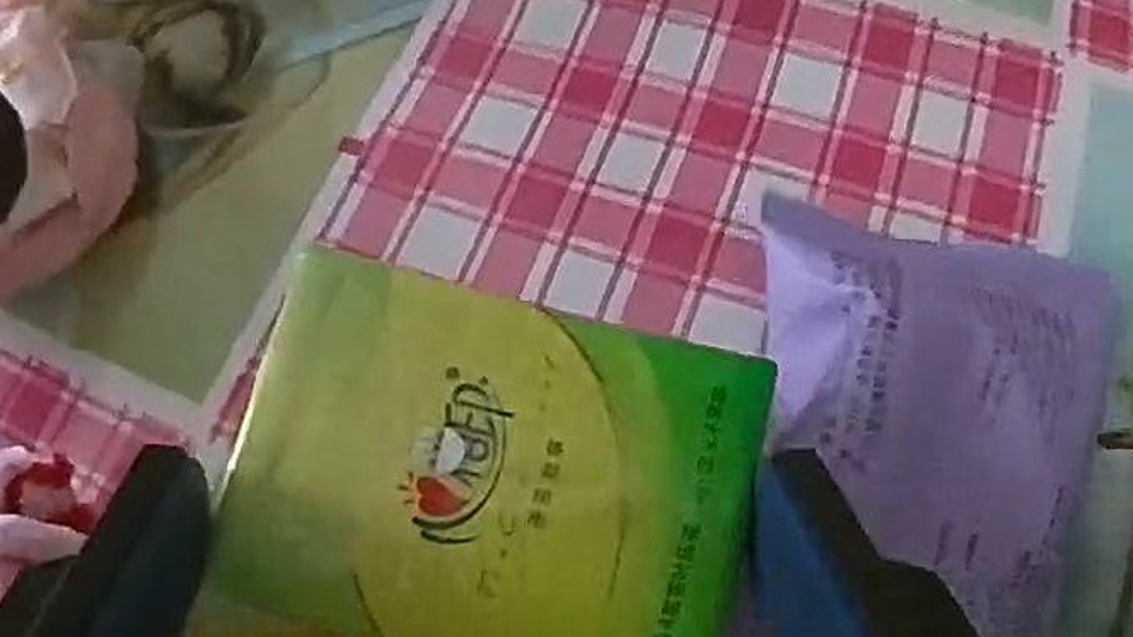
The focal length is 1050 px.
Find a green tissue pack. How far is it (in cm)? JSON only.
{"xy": [461, 480], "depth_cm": 11.3}
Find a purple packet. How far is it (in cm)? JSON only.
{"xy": [944, 381], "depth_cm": 13.9}
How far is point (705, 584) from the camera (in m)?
0.106
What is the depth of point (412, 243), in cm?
18.5
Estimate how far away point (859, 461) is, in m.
0.132
